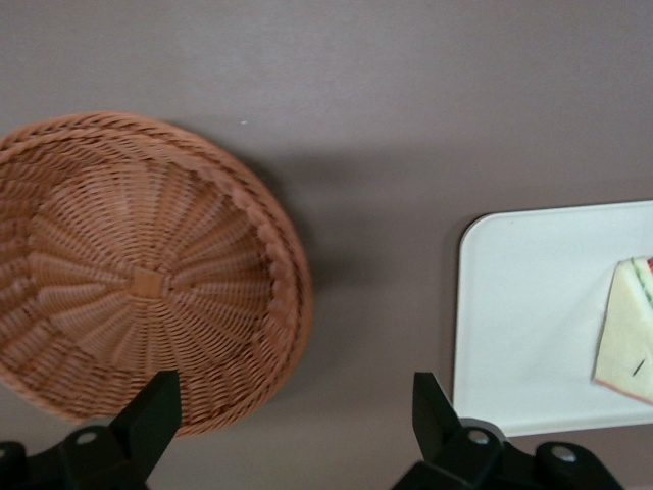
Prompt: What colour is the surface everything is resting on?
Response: The surface is grey.

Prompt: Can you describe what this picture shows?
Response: A round woven basket sits empty on the left of a plain surface, with a pale tray holding a wedge-shaped item that looks like a sandwich on the right and black gripper fingers at the bottom edge.

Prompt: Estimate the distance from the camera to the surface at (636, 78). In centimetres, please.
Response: 33.4

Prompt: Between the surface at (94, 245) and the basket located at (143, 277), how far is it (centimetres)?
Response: 4.9

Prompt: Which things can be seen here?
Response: There is a wicker basket, a white tray, a wedge that looks like a sandwich, and two black gripper fingers.

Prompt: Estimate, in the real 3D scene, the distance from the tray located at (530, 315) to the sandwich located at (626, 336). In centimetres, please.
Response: 9.0

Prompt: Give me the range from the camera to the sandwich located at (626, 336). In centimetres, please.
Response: 38.8

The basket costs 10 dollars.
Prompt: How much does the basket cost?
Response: The basket costs 10 dollars.

